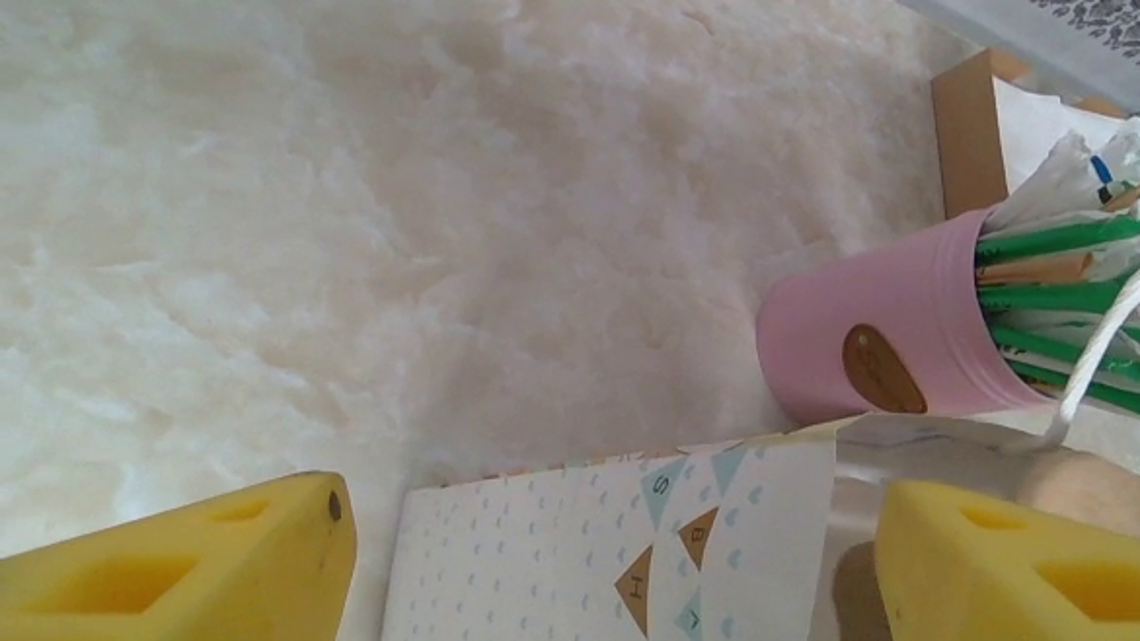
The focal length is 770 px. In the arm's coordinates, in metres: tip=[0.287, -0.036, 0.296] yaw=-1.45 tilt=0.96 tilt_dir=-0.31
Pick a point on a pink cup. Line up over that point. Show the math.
Pink cup: at (881, 330)
Going straight down, the gripper lands at: (270, 535)
Error right in the image ≈ 0.265 m
Error up in the image ≈ 0.102 m
Image right, in the arm's axes = (cos(yaw), sin(yaw)) = (cos(-1.45), sin(-1.45)) = (0.121, -0.993)
Image up, in the arm's axes = (-sin(yaw), cos(yaw)) = (0.993, 0.121)
Move = error right × image right + error up × image up = 0.265 × (0.121, -0.993) + 0.102 × (0.993, 0.121) = (0.133, -0.251) m
Goal = tip + move = (0.287, -0.036) + (0.133, -0.251) = (0.420, -0.287) m
Length of the move = √(0.133² + (-0.251)²) = 0.284 m
Lined up before moving (within 0.02 m)? 0.284 ≥ 0.02, so no
